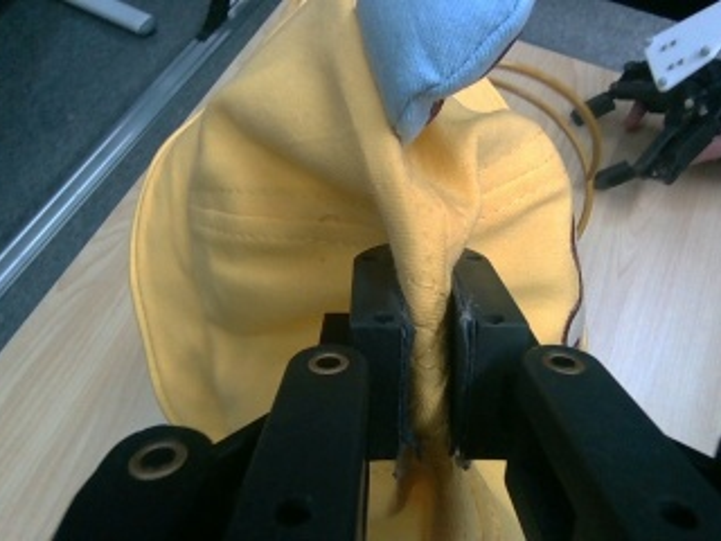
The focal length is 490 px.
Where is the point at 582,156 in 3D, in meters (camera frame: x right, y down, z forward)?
(0.227, -0.117, 0.494)

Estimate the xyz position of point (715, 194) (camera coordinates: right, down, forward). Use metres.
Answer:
(0.352, -0.075, 0.474)

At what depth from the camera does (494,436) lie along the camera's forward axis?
82 millimetres

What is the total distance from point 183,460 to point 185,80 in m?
1.46

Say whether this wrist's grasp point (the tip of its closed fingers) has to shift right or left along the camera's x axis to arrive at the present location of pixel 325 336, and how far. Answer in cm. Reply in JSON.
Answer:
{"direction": "left", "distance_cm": 1.9}

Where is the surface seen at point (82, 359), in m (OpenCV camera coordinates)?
(-0.247, 0.079, 0.437)

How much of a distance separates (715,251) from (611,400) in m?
0.49

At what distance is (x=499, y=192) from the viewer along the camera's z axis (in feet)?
0.44

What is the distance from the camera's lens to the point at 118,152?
4.102ft

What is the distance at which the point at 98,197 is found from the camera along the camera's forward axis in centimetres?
120.1

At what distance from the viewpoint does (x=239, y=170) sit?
137mm

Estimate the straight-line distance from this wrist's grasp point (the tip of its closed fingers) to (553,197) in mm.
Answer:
60

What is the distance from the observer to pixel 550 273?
0.461 feet

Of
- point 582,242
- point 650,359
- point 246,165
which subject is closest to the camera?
point 246,165

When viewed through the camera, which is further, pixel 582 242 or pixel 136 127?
pixel 136 127

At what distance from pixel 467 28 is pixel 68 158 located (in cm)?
141.4

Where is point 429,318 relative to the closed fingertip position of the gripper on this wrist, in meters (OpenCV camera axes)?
(0.000, 0.001, -0.026)

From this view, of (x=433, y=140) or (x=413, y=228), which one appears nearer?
(x=413, y=228)

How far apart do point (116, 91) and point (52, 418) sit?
117.0 centimetres

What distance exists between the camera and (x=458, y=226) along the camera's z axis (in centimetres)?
9.6

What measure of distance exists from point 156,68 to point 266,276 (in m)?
1.44

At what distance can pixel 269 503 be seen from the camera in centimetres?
4.9

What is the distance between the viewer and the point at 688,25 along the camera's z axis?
37.6cm

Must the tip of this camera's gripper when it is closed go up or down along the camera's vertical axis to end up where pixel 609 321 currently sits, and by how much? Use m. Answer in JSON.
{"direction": "down", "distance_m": 0.037}

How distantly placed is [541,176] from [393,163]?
0.228 feet

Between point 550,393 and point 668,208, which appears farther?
point 668,208

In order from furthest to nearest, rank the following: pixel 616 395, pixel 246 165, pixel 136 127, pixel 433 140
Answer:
pixel 136 127 > pixel 246 165 > pixel 433 140 > pixel 616 395
